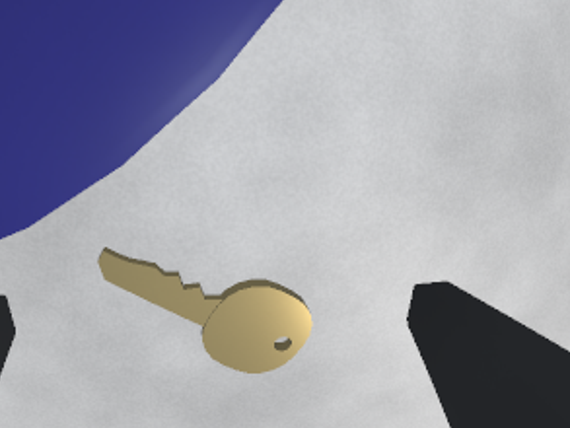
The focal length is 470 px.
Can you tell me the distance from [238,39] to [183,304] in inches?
2.15

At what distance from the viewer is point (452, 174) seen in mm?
97

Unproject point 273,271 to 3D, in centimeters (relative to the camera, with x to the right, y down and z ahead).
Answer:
(-0.2, 1.2, 9.7)

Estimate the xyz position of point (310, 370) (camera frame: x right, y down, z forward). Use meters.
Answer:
(0.007, 0.038, 0.110)

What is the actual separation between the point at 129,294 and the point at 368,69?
66 mm

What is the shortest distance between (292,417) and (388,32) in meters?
0.095

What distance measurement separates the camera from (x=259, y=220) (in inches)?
3.62

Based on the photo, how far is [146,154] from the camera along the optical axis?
0.082 m

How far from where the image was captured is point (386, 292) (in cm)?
10.6

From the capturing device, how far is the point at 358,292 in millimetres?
104

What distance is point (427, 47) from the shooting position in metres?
0.085

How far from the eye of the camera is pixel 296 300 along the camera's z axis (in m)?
0.098

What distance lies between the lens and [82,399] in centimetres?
10.2
